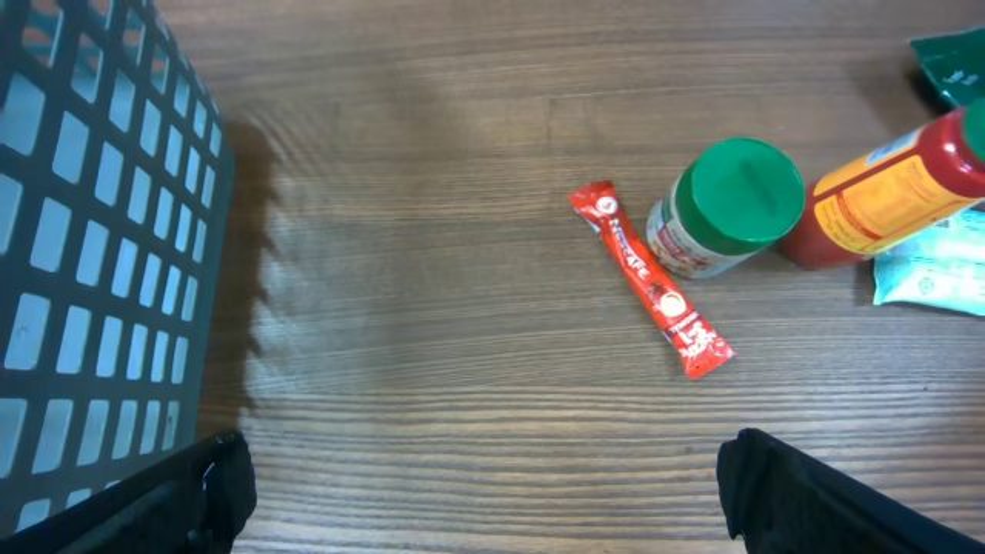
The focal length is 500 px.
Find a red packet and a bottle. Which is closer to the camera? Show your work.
Red packet: pixel (702, 347), depth ~ 33.1 cm
Bottle: pixel (904, 186), depth ~ 25.9 cm
Comparison: 25.9 < 33.1
Closer to the camera: bottle
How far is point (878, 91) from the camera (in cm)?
39.5
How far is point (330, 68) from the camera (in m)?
0.399
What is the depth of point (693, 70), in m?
0.399
